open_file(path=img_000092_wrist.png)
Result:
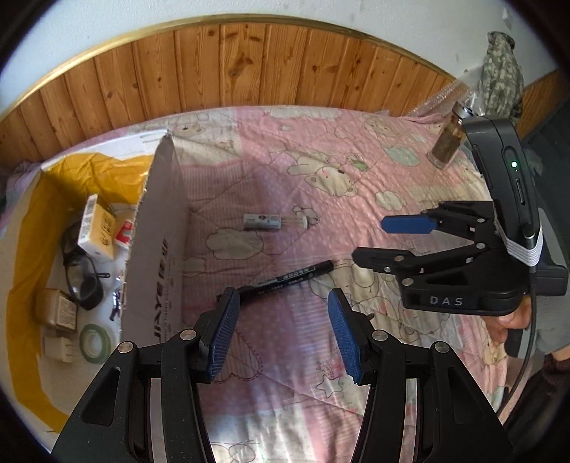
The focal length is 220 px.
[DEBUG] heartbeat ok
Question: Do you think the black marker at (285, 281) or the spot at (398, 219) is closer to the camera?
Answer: The spot at (398, 219)

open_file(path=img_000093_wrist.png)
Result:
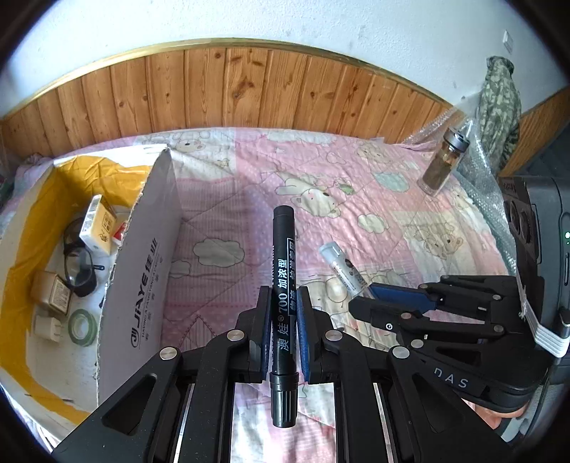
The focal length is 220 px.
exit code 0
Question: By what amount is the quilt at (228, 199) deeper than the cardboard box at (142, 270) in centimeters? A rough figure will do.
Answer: 18 cm

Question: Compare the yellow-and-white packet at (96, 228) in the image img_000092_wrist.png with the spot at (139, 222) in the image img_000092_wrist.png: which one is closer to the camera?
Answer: The spot at (139, 222) in the image img_000092_wrist.png

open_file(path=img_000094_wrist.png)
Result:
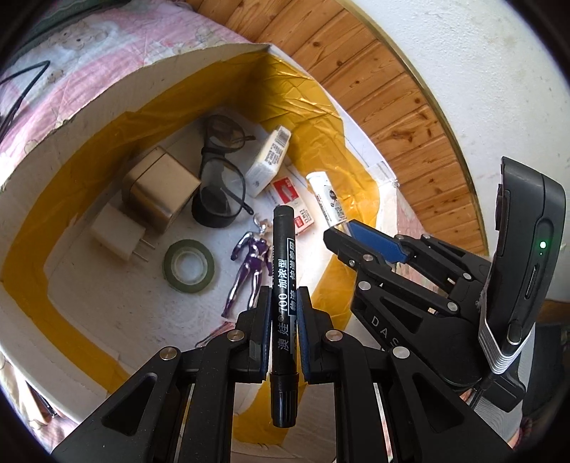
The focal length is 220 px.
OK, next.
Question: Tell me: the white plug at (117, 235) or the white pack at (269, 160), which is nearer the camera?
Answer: The white plug

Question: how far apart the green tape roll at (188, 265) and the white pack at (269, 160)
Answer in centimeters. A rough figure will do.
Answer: 13 cm

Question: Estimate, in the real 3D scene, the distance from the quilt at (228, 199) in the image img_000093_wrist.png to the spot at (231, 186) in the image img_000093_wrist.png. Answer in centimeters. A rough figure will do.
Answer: 3 cm

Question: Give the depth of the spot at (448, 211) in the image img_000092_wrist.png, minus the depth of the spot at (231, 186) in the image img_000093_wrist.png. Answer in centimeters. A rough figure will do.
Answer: -20 cm

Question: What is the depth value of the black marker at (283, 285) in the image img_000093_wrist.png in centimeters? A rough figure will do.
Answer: 12 cm

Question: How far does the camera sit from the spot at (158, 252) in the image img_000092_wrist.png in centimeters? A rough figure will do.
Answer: 15 cm

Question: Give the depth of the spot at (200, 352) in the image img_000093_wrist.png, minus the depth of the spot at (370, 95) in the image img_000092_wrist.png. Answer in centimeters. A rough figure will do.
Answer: -42 cm

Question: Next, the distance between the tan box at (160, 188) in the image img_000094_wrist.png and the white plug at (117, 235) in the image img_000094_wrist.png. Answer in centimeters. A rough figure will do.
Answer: 5 cm

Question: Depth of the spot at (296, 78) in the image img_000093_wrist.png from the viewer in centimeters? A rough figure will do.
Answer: 42 cm

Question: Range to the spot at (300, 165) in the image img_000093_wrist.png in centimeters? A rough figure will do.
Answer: 43 cm

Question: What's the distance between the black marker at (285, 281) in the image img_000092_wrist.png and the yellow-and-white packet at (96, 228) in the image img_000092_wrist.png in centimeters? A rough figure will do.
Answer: 24 cm

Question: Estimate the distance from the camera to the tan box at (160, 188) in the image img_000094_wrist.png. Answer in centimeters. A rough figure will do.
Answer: 14 cm

